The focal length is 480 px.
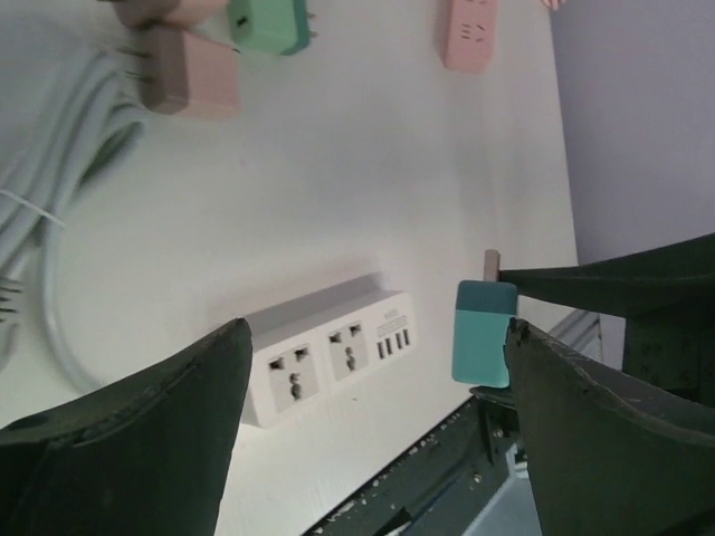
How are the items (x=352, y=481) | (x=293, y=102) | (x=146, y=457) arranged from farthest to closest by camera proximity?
(x=352, y=481)
(x=293, y=102)
(x=146, y=457)

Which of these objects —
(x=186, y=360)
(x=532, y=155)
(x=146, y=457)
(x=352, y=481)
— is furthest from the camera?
(x=532, y=155)

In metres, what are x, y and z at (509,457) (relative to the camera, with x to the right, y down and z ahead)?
(0.178, 0.220, 0.546)

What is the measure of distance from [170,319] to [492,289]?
0.18m

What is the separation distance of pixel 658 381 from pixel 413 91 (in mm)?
329

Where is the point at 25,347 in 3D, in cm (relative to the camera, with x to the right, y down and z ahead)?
(-15.2, 3.7, 22.6)

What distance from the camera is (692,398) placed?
0.636 feet

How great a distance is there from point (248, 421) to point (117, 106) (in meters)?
0.18

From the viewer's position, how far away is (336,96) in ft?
1.23

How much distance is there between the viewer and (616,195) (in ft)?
2.39

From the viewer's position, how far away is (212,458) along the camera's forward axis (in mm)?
115

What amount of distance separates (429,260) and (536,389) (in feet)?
1.13

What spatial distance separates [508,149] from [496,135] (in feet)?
0.11

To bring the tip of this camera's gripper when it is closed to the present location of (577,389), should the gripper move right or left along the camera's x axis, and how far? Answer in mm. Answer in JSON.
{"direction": "right", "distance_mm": 36}

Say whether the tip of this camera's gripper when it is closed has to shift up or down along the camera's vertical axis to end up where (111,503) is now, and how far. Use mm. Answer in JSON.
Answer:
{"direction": "down", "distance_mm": 17}

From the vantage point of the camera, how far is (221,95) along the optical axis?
10.77 inches

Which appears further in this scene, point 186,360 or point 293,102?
point 293,102

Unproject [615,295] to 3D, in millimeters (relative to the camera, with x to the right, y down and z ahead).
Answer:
(120, 13, 216)

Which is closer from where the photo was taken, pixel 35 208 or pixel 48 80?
pixel 35 208

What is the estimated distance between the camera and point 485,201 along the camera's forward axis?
0.54 metres

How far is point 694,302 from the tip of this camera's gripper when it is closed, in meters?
0.15

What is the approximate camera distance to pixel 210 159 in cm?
29.6

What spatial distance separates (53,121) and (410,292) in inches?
11.76

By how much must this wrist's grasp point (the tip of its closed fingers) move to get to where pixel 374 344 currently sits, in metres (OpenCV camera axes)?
(0.007, 0.038, 0.202)

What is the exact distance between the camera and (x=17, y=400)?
22.3 centimetres

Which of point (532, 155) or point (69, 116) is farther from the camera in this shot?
point (532, 155)

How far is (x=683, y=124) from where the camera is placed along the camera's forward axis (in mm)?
648
